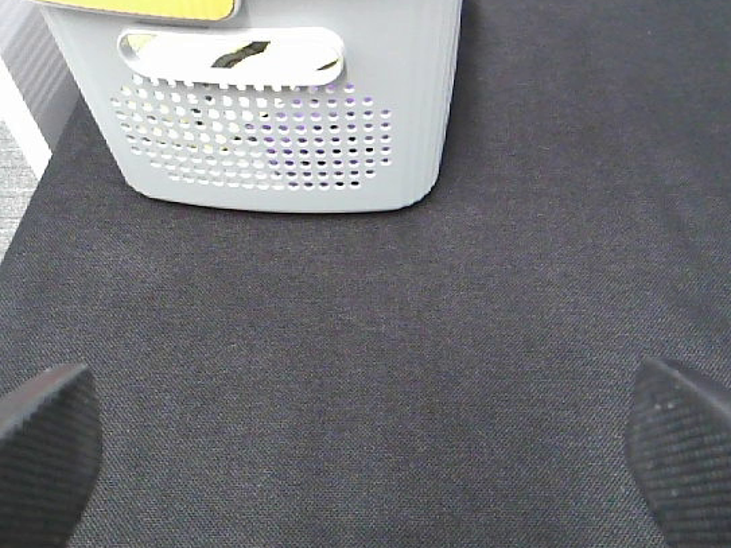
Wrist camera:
Of the grey basket seen at (272, 143) and the spot at pixel (210, 206), the camera is closer to the grey basket seen at (272, 143).
The spot at pixel (399, 451) appears at a camera distance of 35.7 cm.
The range from the camera to the spot at pixel (424, 152) is 40.9 cm.
The direct distance between the grey basket seen at (272, 143) and the spot at pixel (334, 41) works out to 8.6 cm.
The depth at the spot at pixel (104, 350) is 40.0 cm.
